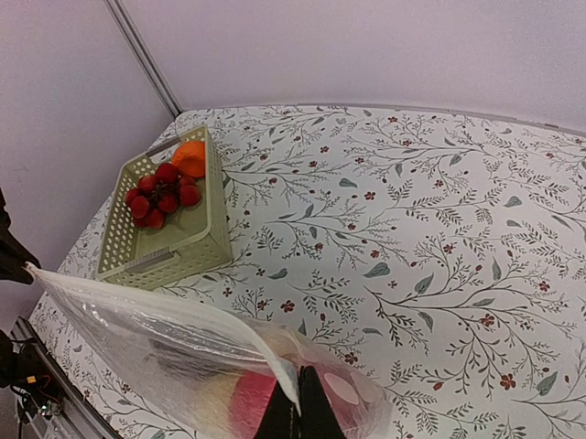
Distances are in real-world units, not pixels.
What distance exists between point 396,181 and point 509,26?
1.113ft

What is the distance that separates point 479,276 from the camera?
0.328 m

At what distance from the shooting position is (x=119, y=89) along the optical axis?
27.65 inches

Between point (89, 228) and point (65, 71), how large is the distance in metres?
0.387

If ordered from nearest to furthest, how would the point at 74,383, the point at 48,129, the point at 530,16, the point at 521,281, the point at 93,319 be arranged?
1. the point at 93,319
2. the point at 521,281
3. the point at 530,16
4. the point at 74,383
5. the point at 48,129

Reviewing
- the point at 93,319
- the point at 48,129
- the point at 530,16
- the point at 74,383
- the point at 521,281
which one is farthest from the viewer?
the point at 48,129

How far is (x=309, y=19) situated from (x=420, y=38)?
0.691 ft

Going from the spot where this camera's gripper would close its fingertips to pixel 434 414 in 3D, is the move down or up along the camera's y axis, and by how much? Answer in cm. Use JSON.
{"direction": "down", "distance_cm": 14.9}

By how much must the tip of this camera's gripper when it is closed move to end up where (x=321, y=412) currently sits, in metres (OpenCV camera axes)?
(0.005, -0.005, -0.028)

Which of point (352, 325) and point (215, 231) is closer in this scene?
point (352, 325)

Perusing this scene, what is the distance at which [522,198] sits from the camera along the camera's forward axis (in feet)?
1.208

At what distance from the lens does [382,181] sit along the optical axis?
46.4 cm

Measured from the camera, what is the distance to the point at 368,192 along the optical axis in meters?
0.459

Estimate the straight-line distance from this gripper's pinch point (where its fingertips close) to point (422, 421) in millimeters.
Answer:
257

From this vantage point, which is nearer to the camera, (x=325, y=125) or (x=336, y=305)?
(x=336, y=305)

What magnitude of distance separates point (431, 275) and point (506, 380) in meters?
0.156

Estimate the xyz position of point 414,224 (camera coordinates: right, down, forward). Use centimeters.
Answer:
(16.2, 0.9, 40.1)

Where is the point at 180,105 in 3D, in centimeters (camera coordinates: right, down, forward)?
(-34.2, -33.9, 85.8)

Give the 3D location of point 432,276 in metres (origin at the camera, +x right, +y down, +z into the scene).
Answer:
(0.168, 0.071, 0.349)

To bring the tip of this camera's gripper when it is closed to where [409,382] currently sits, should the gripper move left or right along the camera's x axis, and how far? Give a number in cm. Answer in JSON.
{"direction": "right", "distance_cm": 12.0}

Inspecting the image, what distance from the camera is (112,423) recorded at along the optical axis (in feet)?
1.073

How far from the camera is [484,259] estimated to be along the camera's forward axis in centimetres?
33.9

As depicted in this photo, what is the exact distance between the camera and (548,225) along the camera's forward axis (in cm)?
33.0

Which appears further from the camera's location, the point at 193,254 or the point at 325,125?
the point at 325,125

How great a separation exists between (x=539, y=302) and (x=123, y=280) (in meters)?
0.566

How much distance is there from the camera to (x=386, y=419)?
266mm

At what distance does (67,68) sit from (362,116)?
2.290 ft
